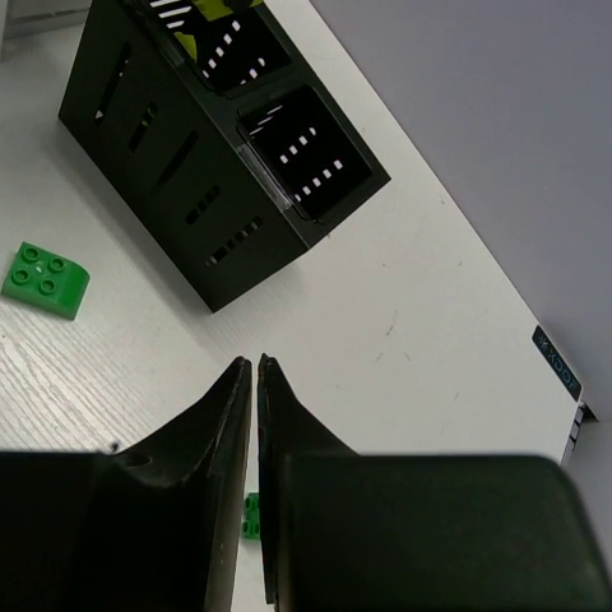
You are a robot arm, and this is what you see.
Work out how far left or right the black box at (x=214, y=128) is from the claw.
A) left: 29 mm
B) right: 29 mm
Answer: A
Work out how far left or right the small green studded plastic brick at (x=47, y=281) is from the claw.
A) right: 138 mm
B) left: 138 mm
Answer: B
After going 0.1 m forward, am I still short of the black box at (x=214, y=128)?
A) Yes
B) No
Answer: A
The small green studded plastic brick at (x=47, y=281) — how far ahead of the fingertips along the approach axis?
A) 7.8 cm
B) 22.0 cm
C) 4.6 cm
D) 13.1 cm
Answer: D
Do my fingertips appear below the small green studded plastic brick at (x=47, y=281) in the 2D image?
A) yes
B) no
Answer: A
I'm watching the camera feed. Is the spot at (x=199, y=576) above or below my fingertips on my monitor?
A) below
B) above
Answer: A
